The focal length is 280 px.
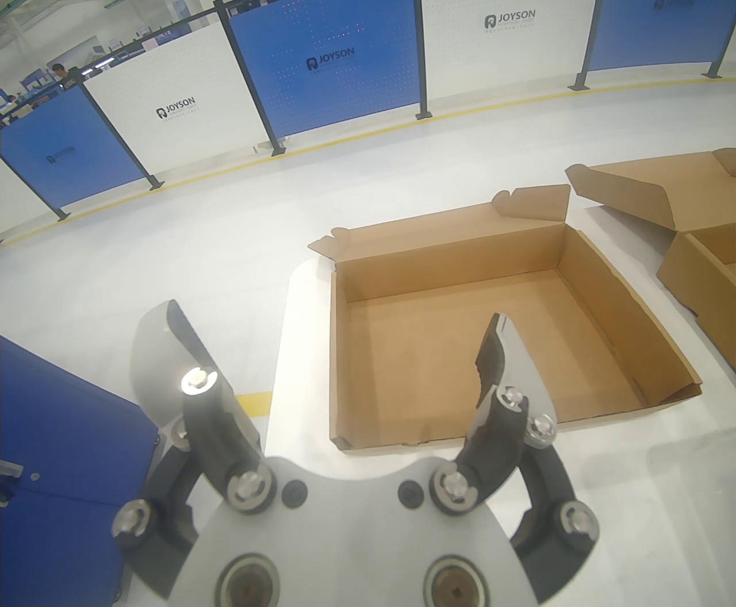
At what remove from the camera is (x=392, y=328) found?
0.37 meters

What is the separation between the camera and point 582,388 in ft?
0.91

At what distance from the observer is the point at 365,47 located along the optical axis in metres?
2.26

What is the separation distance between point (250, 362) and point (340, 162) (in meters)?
1.95

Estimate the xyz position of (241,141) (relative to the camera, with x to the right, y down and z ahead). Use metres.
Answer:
(-1.230, -1.722, 2.875)

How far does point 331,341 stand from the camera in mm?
298

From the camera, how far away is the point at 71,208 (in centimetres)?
339.1

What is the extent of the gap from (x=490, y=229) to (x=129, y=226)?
3.28 meters

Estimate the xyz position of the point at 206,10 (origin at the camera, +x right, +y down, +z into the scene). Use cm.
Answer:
(-121.8, -236.8, 200.9)

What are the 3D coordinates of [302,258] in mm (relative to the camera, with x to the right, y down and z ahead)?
(-333, -268, 1681)

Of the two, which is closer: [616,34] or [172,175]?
[616,34]

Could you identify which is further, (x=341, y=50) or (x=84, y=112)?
(x=84, y=112)

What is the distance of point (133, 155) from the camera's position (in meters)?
2.86

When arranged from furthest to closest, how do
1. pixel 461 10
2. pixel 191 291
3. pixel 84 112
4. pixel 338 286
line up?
1. pixel 84 112
2. pixel 461 10
3. pixel 191 291
4. pixel 338 286

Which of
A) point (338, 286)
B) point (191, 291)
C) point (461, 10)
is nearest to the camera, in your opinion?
point (338, 286)

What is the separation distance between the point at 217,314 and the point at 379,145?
6.705 feet

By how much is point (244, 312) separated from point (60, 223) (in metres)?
3.64

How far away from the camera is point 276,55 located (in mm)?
2278

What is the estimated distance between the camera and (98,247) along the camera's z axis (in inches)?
95.41

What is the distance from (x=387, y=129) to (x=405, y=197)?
4.364 feet

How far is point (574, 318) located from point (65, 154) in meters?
4.55

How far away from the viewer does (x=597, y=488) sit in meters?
0.22

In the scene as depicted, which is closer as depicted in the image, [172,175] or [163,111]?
[163,111]
